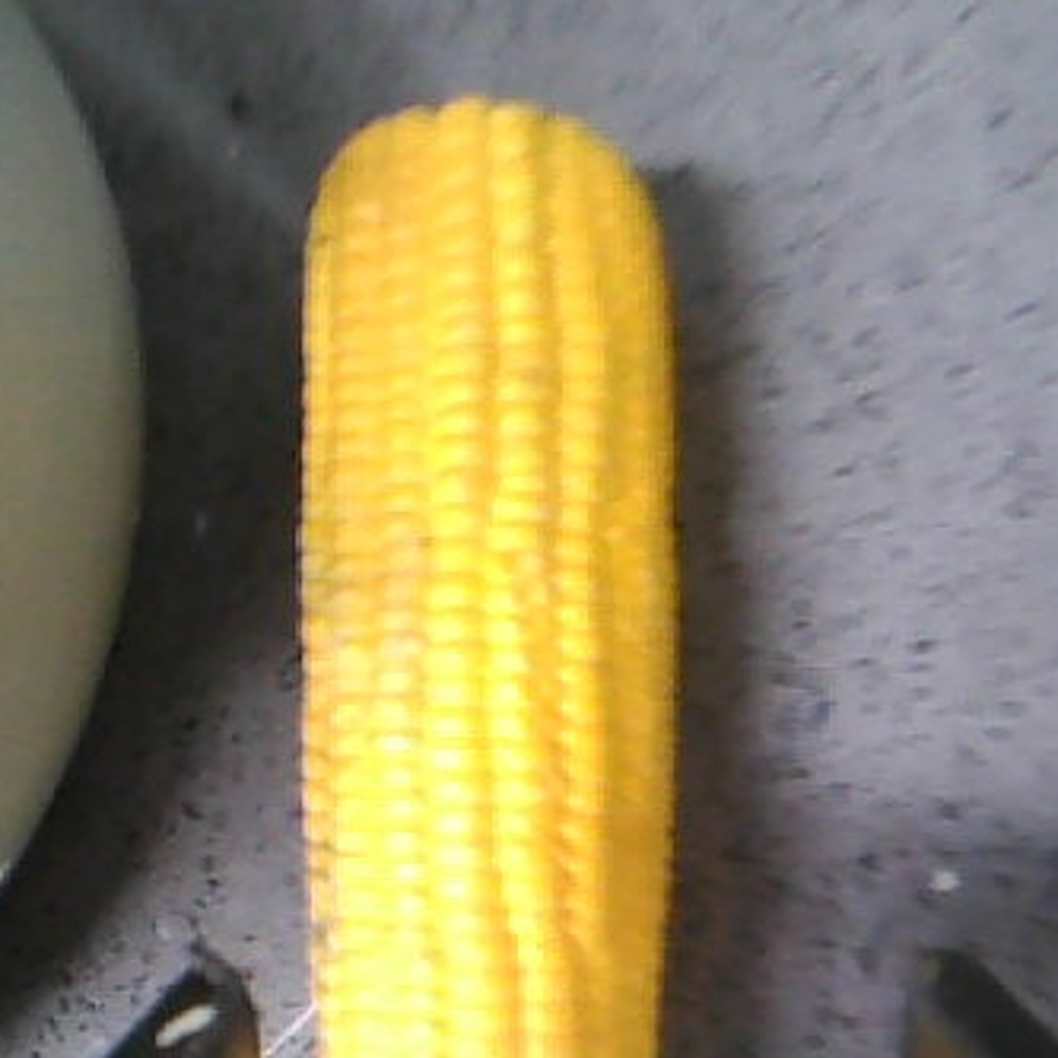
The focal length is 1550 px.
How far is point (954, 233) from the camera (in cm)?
23.2
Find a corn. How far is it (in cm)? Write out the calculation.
Position in the image: (487, 538)
Endpoints: (308, 709), (673, 703)
Size in the image = sqrt((673 - 308)**2 + (709 - 703)**2) = 365 px
Actual size ~ 4.6 cm
Distance = focal length * actual size / size in the image = 1550 * 4.6 / 365 = 19.5 cm
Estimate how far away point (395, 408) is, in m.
0.19
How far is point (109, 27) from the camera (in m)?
0.28
